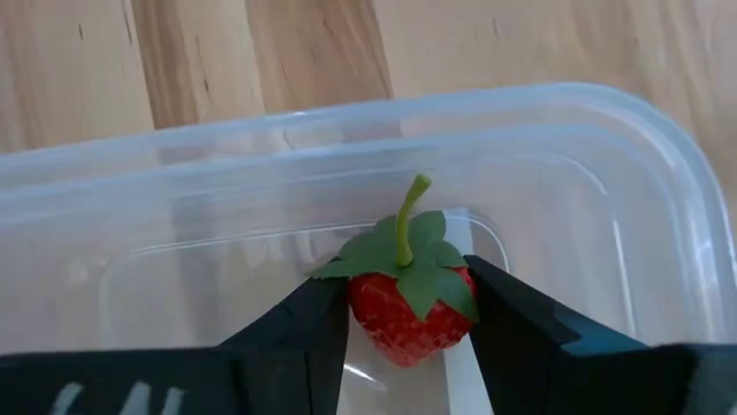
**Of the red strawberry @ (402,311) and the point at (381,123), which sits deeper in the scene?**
That's the point at (381,123).

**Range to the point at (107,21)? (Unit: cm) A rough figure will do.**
The point at (107,21) sits about 13 cm away.

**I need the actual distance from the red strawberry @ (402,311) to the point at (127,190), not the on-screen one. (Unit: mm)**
Close to 108 mm.

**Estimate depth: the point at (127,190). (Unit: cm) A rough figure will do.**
Around 13 cm.

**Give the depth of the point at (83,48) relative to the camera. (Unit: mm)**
Maybe 132 mm.

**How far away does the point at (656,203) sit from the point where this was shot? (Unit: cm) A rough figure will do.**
Somewhere near 10 cm.

